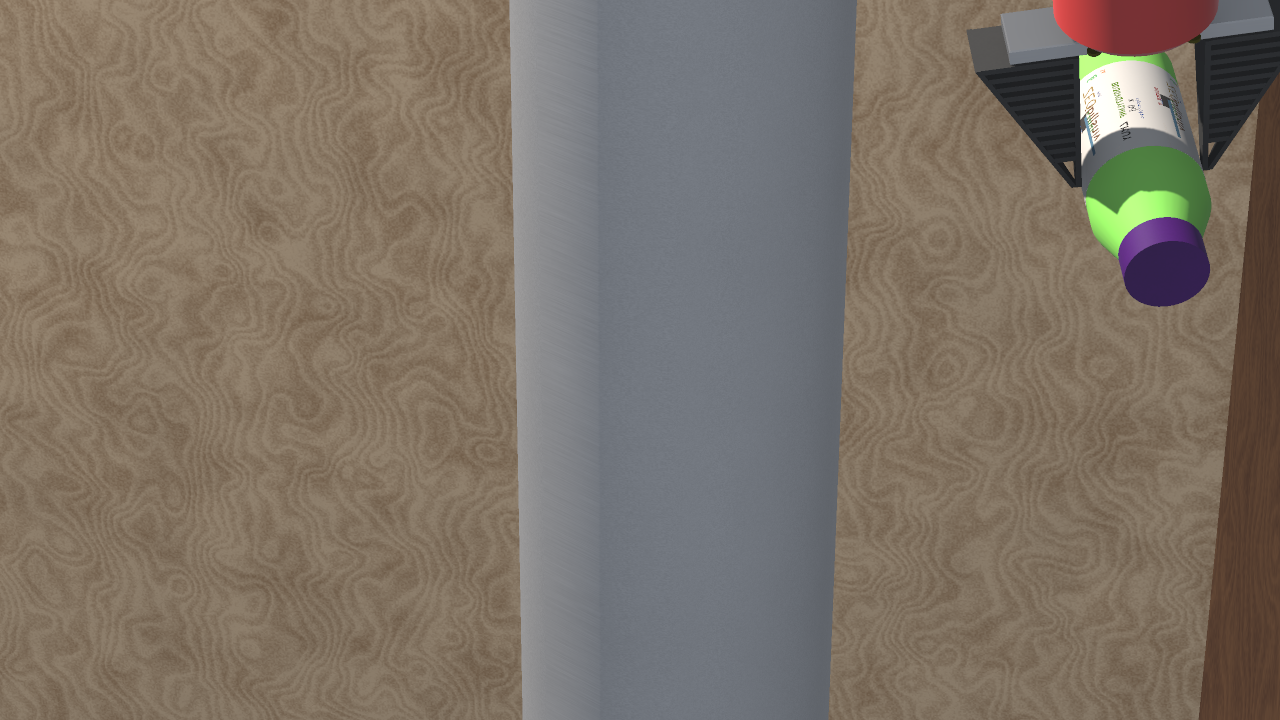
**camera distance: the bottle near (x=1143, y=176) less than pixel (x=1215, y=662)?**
Yes.

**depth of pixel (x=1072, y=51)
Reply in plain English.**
Estimated at 106.9 centimetres.

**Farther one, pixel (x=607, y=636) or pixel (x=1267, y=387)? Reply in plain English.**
That's pixel (x=1267, y=387).

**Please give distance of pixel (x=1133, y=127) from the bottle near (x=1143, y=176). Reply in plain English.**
2.6 centimetres or so.

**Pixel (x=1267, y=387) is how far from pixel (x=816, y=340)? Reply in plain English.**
The distance is about 269.5 centimetres.

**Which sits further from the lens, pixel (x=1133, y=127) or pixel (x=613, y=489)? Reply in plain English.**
Pixel (x=1133, y=127) lies farther out.

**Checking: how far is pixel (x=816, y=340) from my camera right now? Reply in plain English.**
Looks like 67.4 centimetres.

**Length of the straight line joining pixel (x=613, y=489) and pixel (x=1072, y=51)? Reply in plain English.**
Estimated: 44.0 centimetres.

